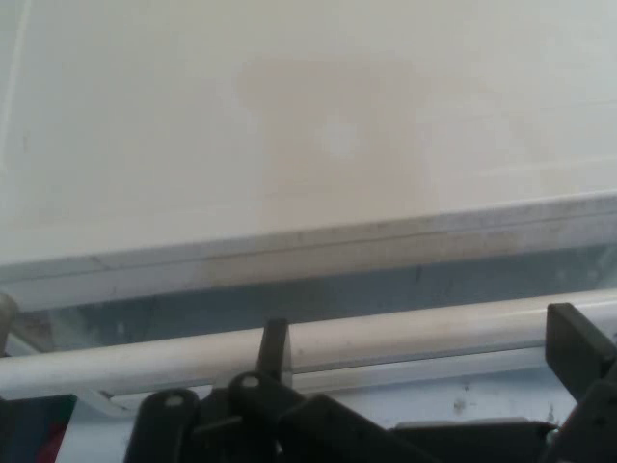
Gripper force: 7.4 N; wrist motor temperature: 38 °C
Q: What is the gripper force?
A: The gripper force is 7.4 N.
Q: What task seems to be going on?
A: The gripper seems to be reaching for the bar, perhaps to pull something open.
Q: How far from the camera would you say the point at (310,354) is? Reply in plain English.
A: Maybe 268 millimetres.
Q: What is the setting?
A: A stained, off-white appliance-like surface
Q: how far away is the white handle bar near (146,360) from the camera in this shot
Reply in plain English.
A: Around 267 millimetres.
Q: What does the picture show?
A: A black gripper is close to a long off-white bar that runs along the front of a stained, pale surface.
